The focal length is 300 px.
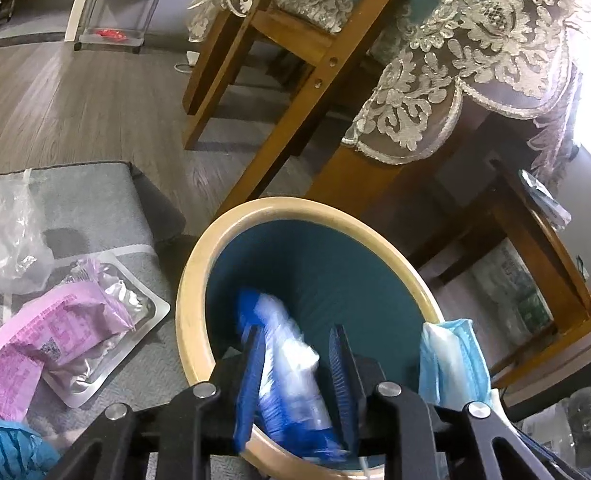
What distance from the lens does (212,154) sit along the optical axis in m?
0.751

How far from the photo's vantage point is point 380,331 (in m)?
0.321

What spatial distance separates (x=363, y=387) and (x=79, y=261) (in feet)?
0.599

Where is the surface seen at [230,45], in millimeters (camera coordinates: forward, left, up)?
(698, 186, 560)

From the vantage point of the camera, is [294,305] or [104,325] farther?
[294,305]

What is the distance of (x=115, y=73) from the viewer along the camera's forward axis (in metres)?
0.818

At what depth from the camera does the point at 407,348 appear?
0.942 feet

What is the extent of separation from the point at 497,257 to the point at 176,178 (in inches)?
47.70

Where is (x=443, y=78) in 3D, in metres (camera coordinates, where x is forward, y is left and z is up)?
(0.258, -0.159, 0.180)

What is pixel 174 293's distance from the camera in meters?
0.195

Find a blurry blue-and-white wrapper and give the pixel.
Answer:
(289, 372)

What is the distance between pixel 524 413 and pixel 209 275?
3.219 feet

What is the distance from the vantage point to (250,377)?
0.085 meters

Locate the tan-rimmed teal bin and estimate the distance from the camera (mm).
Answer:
(193,286), 168 mm

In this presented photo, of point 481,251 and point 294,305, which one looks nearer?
point 294,305

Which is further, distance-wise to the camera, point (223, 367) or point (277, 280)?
point (277, 280)

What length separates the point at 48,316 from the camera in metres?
0.100

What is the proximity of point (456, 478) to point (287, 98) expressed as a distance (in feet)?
5.037

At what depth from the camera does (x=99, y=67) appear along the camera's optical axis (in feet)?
2.633
